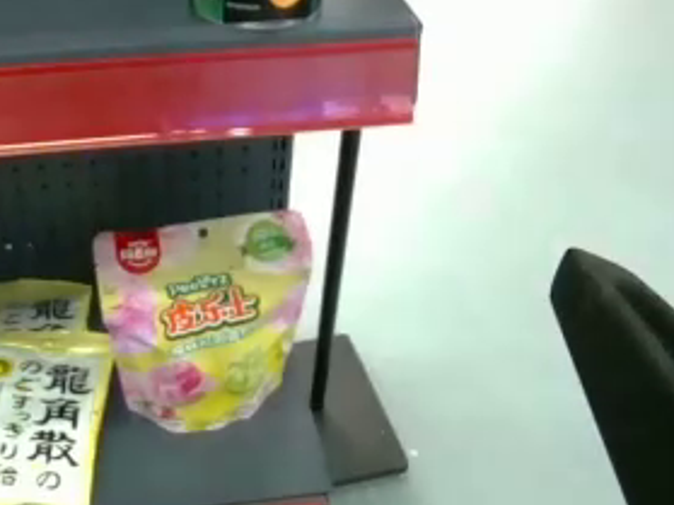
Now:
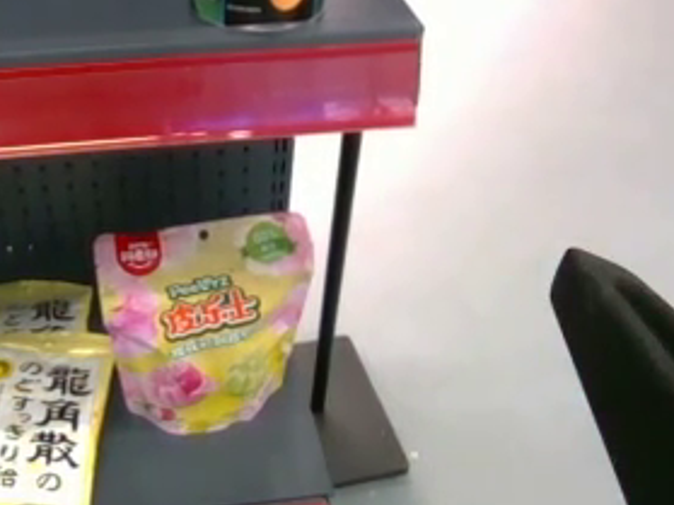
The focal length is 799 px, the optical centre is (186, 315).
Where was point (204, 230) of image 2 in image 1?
[203, 228]
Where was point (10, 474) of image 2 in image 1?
[10, 472]
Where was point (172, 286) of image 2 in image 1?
[172, 284]
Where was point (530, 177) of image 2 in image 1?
[530, 176]
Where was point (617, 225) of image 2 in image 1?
[615, 225]
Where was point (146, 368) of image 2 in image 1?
[145, 366]
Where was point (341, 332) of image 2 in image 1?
[341, 330]
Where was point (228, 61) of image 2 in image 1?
[227, 59]
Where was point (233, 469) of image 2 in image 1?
[232, 468]
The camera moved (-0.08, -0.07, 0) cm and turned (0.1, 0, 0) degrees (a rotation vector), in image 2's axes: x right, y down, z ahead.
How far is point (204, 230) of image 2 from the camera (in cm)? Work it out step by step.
Same point in image 1: (203, 228)
Lens distortion: small
With the camera's turn undone = (203, 228) rotated by (-0.1, 0, 0) degrees = (203, 229)
Shift in x = 203 - 204 = -1 px, too small to triangulate
Depth by eye ≈ 62.3 cm
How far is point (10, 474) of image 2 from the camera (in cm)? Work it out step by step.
Same point in image 1: (10, 472)
Lens distortion: small
With the camera's turn undone = (10, 472) rotated by (-0.1, 0, 0) degrees = (10, 473)
Shift in y = 473 - 474 = -1 px, too small to triangulate
Depth by eye ≈ 67.9 cm
